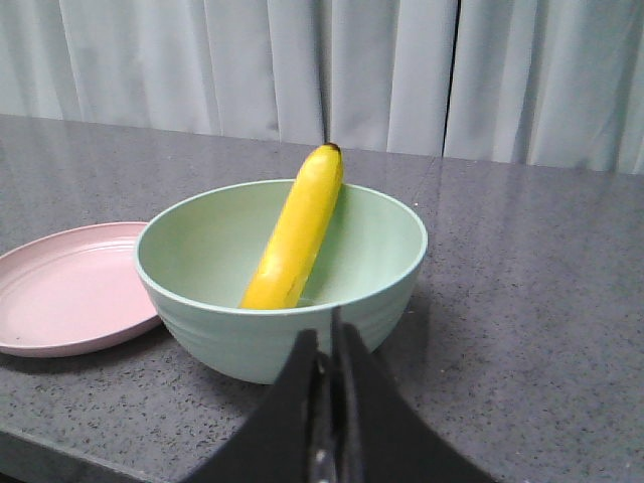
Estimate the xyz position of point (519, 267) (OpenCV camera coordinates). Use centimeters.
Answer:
(19.8, 3.7, 49.1)

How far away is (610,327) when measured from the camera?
40.4cm

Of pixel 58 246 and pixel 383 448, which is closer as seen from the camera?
pixel 383 448

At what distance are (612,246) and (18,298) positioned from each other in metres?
0.58

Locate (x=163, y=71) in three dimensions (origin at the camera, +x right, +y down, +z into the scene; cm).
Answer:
(-28.5, -29.0, 91.4)

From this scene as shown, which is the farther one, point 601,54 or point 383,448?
point 601,54

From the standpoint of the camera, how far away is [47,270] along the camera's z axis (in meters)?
0.48

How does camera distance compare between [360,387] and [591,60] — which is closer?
[360,387]

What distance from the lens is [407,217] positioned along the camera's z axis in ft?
1.23

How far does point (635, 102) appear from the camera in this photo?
687 mm

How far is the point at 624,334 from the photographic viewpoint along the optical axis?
396 millimetres

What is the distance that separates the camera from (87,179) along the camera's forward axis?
0.72 meters

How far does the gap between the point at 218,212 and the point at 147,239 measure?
78mm

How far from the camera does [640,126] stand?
2.287 ft

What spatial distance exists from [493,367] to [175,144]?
688 mm

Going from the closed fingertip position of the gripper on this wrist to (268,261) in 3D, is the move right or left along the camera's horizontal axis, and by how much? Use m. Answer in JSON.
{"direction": "left", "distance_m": 0.042}

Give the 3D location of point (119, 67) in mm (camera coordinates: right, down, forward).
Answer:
(-377, -305, 942)

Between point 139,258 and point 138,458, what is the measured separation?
0.398 ft

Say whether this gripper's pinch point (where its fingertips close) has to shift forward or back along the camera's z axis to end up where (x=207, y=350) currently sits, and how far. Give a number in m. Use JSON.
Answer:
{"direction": "forward", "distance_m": 0.172}

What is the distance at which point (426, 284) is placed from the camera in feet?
1.53

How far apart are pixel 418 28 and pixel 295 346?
0.72 meters

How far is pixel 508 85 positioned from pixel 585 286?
378mm

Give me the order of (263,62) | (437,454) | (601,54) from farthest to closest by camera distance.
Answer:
(263,62), (601,54), (437,454)

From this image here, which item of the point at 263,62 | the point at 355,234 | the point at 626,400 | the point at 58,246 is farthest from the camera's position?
the point at 263,62

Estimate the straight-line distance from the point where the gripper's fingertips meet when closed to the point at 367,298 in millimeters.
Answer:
159

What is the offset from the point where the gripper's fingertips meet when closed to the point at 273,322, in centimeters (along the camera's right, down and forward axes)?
(-2.7, 1.7, 14.5)

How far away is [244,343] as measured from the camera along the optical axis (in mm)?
272
